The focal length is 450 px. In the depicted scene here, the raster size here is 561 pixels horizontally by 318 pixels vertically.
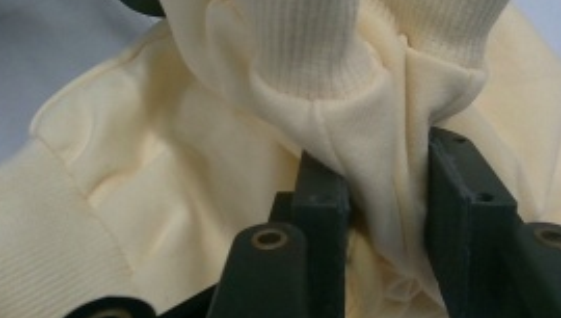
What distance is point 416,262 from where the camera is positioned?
0.299 ft

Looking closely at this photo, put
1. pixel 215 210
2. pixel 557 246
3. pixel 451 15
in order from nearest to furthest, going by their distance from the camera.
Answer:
pixel 557 246
pixel 451 15
pixel 215 210

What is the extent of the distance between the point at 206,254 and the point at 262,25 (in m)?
0.085

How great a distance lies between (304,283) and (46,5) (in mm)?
234

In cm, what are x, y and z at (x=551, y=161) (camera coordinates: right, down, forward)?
(9.0, 0.1, 14.0)

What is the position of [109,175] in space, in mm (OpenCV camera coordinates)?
(-54, 5, 152)

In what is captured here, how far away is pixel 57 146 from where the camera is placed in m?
0.152

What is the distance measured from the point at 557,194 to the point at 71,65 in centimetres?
20.7

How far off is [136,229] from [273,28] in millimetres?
86

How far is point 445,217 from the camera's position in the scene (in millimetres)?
78

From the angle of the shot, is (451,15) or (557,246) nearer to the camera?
(557,246)

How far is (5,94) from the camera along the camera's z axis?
21.1cm

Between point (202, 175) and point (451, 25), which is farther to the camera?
point (202, 175)

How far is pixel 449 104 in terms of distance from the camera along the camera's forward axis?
0.091 m

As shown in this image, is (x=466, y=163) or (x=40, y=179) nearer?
(x=466, y=163)

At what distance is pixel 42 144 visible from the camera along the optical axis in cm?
15.3

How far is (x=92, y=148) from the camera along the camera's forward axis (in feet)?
0.495

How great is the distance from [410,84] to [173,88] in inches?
3.51

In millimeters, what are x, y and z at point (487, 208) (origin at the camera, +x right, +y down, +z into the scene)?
(33, 8, 69)

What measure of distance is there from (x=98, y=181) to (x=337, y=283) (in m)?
0.100

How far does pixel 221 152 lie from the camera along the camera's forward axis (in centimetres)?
13.0

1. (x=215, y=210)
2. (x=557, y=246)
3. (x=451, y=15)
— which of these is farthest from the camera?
(x=215, y=210)

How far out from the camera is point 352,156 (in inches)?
3.27
